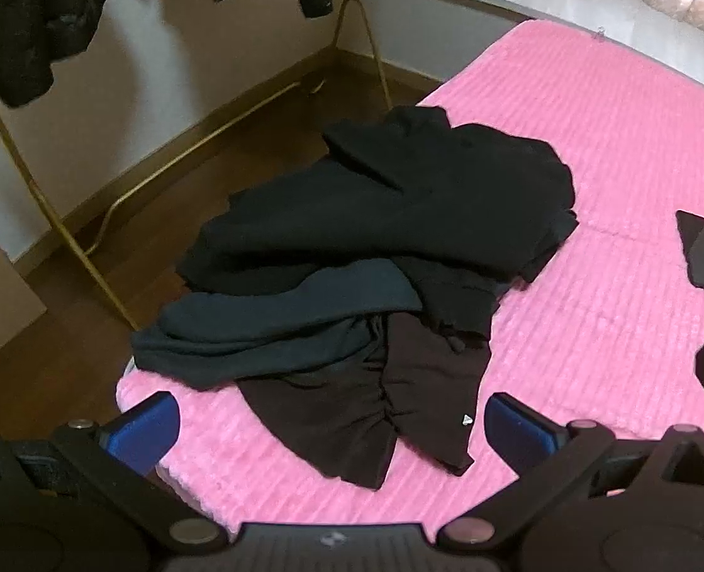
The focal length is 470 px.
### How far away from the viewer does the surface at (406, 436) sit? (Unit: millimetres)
478 millimetres.

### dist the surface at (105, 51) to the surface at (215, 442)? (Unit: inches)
55.3 inches.

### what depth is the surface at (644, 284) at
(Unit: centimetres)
61.2 centimetres.

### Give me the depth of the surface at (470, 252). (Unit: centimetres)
59.2 centimetres.

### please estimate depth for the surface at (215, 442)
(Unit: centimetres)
48.7 centimetres.

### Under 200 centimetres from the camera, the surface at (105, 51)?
Yes.

